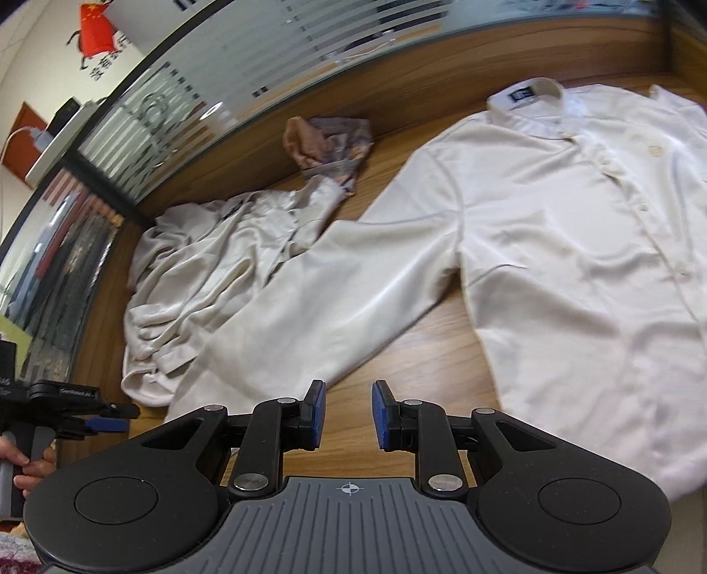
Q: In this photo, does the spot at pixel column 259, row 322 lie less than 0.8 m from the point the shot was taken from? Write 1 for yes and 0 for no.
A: 1
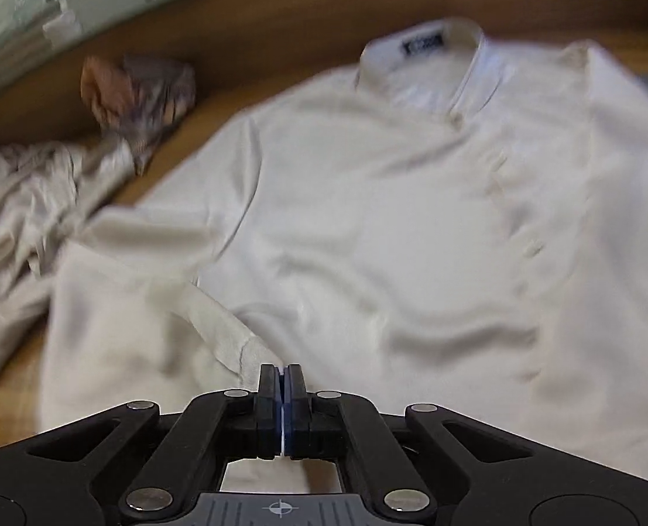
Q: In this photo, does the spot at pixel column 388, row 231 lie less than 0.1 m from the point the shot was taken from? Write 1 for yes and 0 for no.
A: 0
